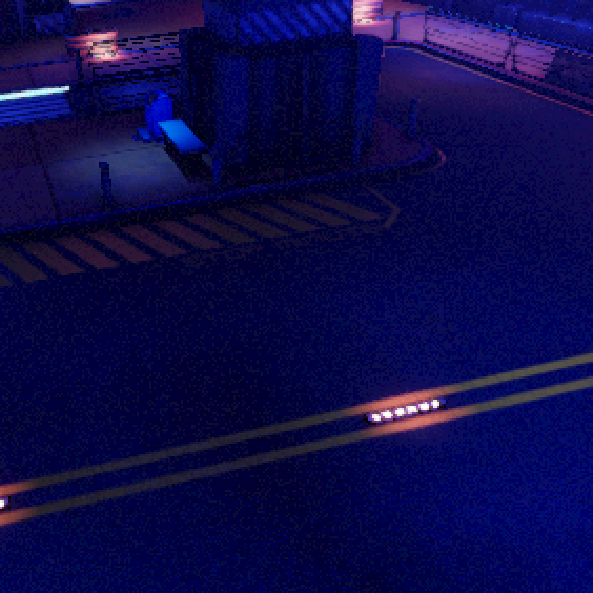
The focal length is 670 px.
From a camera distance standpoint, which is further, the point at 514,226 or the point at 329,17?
the point at 329,17

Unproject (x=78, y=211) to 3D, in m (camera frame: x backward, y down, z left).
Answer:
(-15.06, -1.99, 5.11)

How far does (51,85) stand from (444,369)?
19.8 meters

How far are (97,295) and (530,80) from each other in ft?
56.4

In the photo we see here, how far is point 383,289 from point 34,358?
6.41 m

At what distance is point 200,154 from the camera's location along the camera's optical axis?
16.8 metres

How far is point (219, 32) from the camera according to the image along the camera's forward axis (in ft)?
56.8

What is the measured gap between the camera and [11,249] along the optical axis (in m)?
13.8

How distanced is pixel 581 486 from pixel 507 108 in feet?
50.5

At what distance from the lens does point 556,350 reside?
11575 mm

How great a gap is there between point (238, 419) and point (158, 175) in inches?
359

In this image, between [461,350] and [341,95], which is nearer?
[461,350]

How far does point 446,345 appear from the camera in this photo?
1153 cm

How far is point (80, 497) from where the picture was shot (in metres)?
8.22

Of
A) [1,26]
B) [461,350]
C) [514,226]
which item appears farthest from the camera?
[1,26]

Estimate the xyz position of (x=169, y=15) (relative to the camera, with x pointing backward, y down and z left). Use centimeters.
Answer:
(-3550, -1476, 694)

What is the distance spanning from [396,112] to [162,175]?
27.2ft

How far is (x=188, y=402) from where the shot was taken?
9.93m

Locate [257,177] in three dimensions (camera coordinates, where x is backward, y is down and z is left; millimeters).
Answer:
(-16885, -2903, 1099)

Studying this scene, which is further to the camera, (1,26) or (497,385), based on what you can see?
(1,26)

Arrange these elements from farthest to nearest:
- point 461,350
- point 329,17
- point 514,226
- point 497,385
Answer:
point 329,17, point 514,226, point 461,350, point 497,385

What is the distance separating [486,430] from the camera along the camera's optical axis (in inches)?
389

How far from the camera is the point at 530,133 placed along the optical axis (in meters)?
20.2
